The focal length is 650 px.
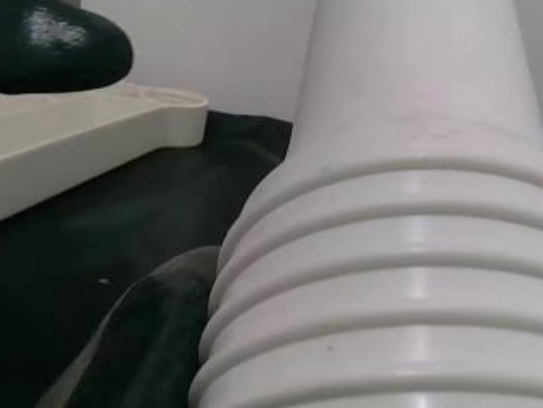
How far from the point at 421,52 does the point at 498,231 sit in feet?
0.105

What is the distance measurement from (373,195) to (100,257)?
0.271 m

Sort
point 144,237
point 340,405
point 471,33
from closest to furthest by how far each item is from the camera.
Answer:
1. point 340,405
2. point 471,33
3. point 144,237

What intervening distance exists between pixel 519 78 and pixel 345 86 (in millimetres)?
24

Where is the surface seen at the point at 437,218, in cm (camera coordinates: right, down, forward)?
(1.5, 0.1, 5.9)

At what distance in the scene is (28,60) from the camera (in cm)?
14.3

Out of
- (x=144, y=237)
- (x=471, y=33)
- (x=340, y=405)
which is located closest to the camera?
(x=340, y=405)

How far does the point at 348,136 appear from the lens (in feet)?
0.226

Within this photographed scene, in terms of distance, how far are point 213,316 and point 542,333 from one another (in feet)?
0.105

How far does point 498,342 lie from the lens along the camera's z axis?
0.177 feet

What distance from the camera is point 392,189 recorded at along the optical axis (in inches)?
2.42

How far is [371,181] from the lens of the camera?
6.3 cm

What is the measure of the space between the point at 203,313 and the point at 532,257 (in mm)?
36

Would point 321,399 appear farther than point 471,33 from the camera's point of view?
No

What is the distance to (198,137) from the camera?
1.814 feet

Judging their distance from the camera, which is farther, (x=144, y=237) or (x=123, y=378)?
(x=144, y=237)

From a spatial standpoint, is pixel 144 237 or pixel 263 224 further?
pixel 144 237

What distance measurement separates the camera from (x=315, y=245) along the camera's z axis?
6.2 centimetres

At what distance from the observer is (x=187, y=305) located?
73 millimetres

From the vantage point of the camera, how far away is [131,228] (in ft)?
1.169

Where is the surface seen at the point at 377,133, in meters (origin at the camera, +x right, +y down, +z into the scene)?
(0.011, -0.007, 0.067)

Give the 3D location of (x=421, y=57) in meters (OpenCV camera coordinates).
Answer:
(0.019, -0.019, 0.081)
